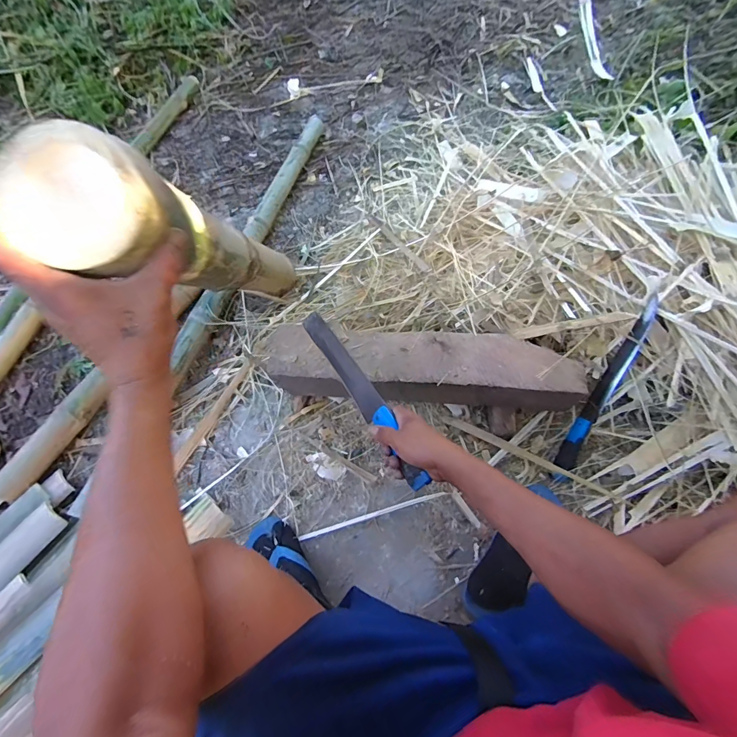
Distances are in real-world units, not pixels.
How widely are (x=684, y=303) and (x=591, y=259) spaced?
7.52 inches

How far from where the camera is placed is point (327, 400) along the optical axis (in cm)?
85.6

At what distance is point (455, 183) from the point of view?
1.059 metres

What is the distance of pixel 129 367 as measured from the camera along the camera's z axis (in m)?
0.290

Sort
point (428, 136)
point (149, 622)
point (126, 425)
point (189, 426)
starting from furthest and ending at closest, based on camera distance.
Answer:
point (428, 136)
point (189, 426)
point (126, 425)
point (149, 622)

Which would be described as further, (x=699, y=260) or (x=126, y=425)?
(x=699, y=260)

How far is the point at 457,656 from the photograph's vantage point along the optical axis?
396mm

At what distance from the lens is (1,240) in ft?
0.848

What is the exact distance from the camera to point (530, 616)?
517 mm

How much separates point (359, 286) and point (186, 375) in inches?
17.91

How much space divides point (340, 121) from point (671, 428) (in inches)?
50.61

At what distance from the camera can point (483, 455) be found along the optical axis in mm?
803

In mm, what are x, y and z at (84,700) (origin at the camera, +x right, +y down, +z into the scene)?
(-157, 183, 214)

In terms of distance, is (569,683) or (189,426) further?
(189,426)

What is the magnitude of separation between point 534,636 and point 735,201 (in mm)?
966

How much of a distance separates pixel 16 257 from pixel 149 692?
283 mm

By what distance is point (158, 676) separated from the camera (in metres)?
0.232

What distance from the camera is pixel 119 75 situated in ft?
4.345

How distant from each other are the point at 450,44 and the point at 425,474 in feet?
5.788

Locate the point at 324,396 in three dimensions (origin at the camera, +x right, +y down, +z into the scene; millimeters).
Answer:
(-97, 61, 858)

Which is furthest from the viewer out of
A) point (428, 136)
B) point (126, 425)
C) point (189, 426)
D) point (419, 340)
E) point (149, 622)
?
point (428, 136)

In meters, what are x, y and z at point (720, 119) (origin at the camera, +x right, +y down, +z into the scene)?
(0.998, -0.706, 1.101)

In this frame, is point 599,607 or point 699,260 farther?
point 699,260
